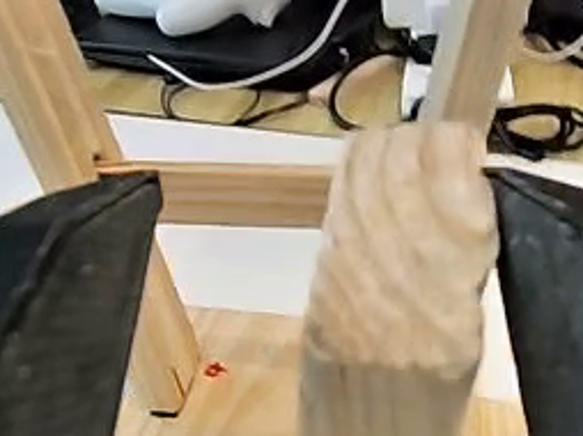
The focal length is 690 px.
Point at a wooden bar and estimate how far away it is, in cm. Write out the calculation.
Position in the image: (409, 242)
Edge pixels: (302, 377), (468, 404)
Size in the image = √((468 - 302)² + (404 - 377)²) = 168 px
Physical size ≈ 2.2 cm
Distance from the camera = focal length × physical size / size in the image = 690 × 2.2 / 168 = 9.0 cm
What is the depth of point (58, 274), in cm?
7.0
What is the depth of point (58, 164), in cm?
24.4
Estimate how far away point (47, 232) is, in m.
0.07
